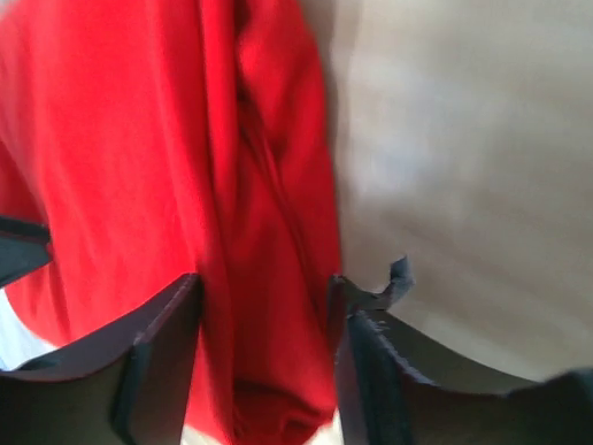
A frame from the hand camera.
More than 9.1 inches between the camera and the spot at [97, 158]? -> No.
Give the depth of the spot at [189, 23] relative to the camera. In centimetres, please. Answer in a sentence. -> In camera coordinates, the spot at [189, 23] has a depth of 13.2 centimetres.
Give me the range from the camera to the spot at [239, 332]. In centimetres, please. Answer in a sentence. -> The spot at [239, 332] has a depth from the camera of 14.5 centimetres.
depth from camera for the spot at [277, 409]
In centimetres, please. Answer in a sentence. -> The estimated depth of the spot at [277, 409] from the camera is 14.6 centimetres.
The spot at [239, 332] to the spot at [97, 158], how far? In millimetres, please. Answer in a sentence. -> A straight line from the spot at [239, 332] to the spot at [97, 158] would be 97 millimetres long.
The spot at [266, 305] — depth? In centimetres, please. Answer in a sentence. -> From where the picture was taken, the spot at [266, 305] is about 14.3 centimetres away.
